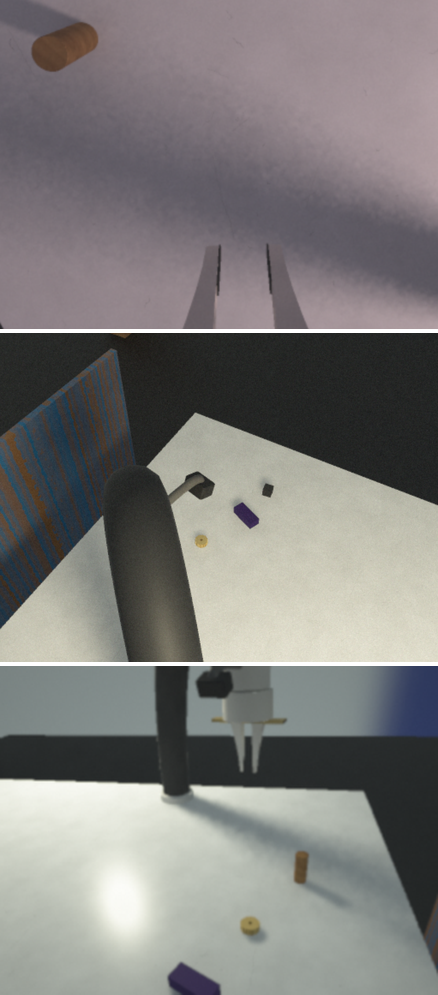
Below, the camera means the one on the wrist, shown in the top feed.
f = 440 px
Question: Gripper needs to face the cylinder at column 64, row 47. What's the shift across and up/down? Give it in centimetres.
Answer: About 10.4 centimeters to the left and 5.3 centimeters up.

Question: Forward gap along the approach axis between gripper tips and the cylinder at column 64, row 47? Give it in centimetres.
Answer: 11.9 centimeters forward.

